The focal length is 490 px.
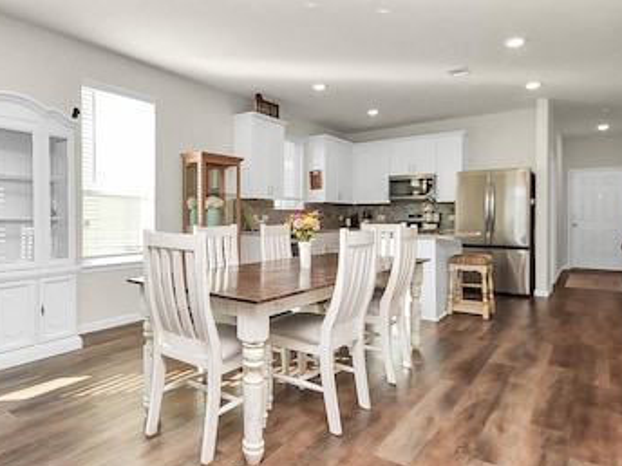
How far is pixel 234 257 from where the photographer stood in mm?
3472

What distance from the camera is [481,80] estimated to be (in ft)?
19.3

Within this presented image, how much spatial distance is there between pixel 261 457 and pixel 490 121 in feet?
22.3

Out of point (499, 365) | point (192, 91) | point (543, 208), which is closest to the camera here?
point (499, 365)

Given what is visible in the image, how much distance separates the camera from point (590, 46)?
4898 millimetres

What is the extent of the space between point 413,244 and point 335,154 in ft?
14.8

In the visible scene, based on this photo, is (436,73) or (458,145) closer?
(436,73)

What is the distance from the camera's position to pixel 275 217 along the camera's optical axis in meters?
6.89

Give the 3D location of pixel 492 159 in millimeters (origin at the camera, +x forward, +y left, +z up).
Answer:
(7716, -2599, 1082)

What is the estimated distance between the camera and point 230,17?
12.3 ft

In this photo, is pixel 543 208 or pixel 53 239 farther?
pixel 543 208

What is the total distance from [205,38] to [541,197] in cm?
519

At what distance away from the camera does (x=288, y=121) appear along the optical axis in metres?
7.22

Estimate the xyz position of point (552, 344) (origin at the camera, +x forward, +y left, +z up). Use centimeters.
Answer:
(446, -198, -94)

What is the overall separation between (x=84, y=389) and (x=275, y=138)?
14.3 feet

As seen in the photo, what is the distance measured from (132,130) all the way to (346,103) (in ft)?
10.2

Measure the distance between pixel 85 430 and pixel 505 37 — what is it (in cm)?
447

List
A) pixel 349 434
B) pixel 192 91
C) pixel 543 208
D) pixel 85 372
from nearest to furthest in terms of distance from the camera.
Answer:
pixel 349 434 < pixel 85 372 < pixel 192 91 < pixel 543 208

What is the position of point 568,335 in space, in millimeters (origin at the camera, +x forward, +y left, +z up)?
(4820, -2275, -931)

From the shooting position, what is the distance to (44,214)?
350cm

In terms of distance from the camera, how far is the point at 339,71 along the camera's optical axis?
5.28 metres

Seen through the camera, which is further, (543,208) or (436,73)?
(543,208)

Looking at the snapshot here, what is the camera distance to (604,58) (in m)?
5.31
